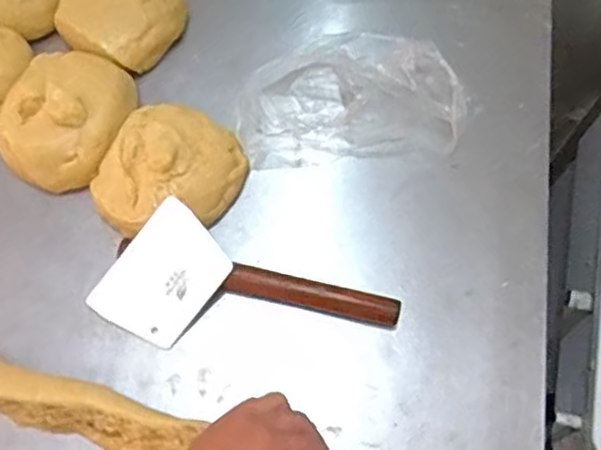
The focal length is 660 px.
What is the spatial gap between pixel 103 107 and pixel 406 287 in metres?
0.355

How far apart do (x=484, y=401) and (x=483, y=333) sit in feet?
0.208

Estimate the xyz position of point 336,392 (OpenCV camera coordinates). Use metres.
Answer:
(0.034, 0.157, 0.618)

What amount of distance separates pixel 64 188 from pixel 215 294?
0.636 feet

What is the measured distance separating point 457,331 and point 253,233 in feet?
0.739

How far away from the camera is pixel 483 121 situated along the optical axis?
0.723m

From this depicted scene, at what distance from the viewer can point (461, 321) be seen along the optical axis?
639 mm

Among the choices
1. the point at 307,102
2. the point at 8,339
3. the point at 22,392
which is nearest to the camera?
the point at 22,392

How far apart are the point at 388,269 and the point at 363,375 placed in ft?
0.363

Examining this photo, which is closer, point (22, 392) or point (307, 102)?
point (22, 392)

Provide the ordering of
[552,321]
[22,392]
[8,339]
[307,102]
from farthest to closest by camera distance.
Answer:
[552,321] → [307,102] → [8,339] → [22,392]

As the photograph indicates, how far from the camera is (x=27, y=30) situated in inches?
29.31

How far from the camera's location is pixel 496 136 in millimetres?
717

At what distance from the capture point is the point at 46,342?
2.099 feet

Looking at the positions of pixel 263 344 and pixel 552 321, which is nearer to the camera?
pixel 263 344

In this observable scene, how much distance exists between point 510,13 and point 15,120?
0.564 meters

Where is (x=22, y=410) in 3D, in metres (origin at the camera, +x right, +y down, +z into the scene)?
(-0.246, 0.164, 0.587)

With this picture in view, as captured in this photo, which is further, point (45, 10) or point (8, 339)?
point (45, 10)

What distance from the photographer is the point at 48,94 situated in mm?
670

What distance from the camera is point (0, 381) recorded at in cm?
58.4

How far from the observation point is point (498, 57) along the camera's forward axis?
29.63 inches

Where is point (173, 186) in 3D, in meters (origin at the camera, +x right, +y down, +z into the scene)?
(-0.123, -0.038, 0.643)

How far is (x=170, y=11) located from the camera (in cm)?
73.2
